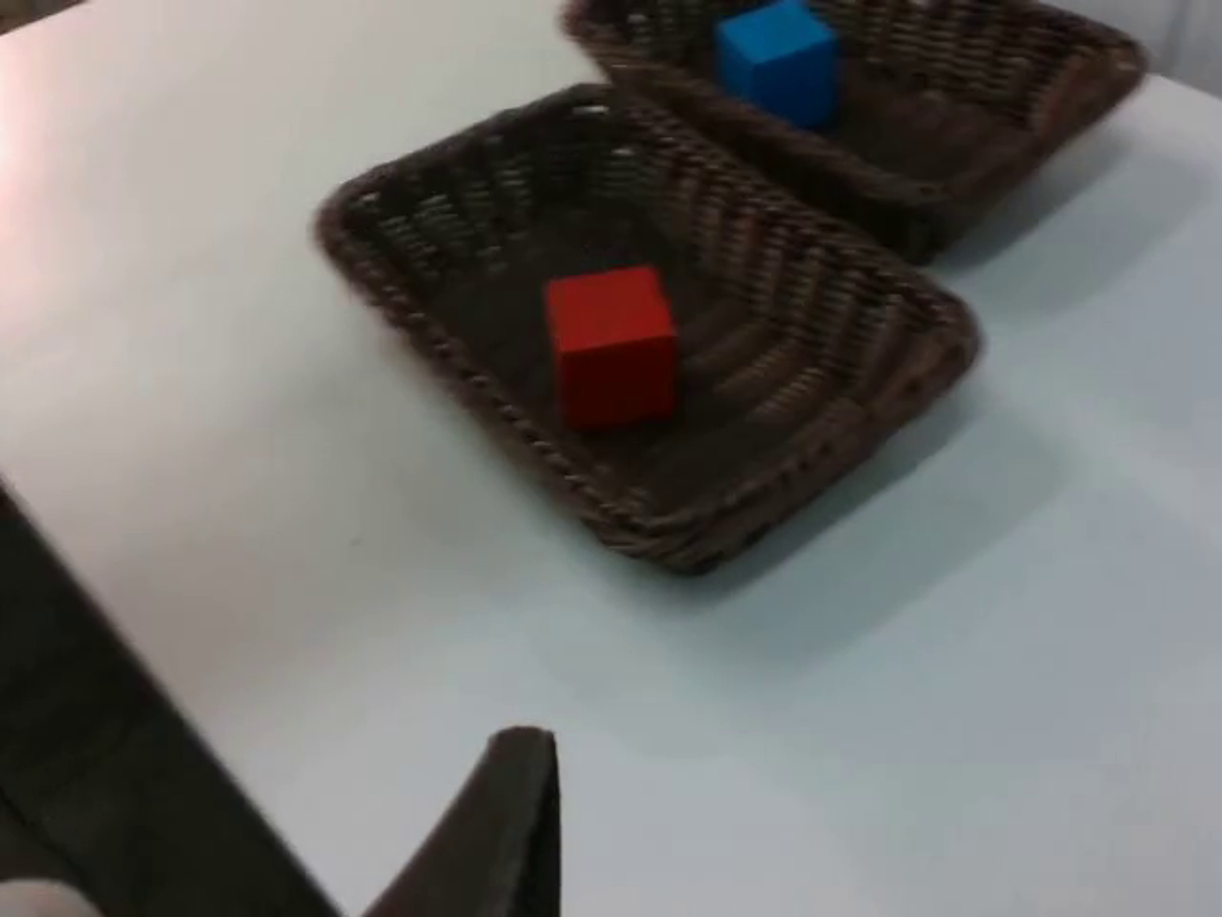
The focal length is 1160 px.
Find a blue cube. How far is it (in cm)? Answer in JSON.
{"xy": [778, 56], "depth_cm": 63.2}
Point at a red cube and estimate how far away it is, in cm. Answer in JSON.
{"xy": [611, 341], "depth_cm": 49.6}
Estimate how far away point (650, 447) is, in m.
0.522
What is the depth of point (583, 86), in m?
0.633
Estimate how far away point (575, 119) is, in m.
0.629
